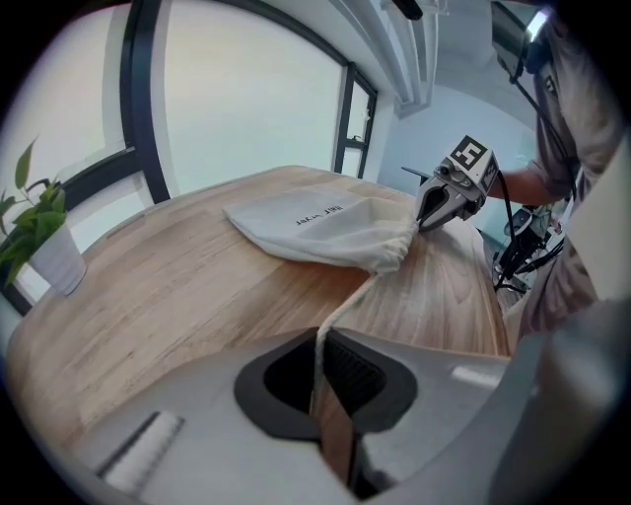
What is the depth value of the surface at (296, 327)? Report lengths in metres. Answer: 0.108 m
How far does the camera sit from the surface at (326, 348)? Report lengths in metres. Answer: 0.094 m
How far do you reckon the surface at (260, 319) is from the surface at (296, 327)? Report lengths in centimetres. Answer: 3.0 cm
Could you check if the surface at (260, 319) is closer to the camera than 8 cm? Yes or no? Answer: no
